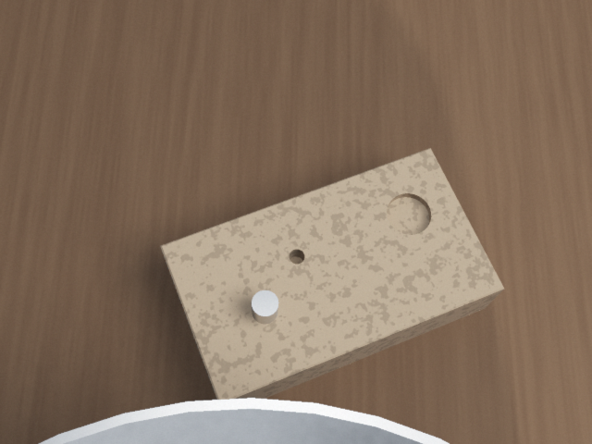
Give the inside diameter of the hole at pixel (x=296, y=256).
roughly 0.005 m

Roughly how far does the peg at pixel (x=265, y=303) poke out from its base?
roughly 0.009 m

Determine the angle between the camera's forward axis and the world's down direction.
roughly 22°

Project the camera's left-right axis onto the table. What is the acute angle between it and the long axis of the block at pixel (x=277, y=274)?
roughly 23°

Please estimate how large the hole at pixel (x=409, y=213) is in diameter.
roughly 0.015 m

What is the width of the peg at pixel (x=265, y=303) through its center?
roughly 0.008 m

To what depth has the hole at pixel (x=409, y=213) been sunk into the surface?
roughly 0.003 m

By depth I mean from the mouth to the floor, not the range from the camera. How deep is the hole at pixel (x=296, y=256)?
roughly 0.007 m

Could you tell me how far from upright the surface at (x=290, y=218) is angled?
roughly 90°

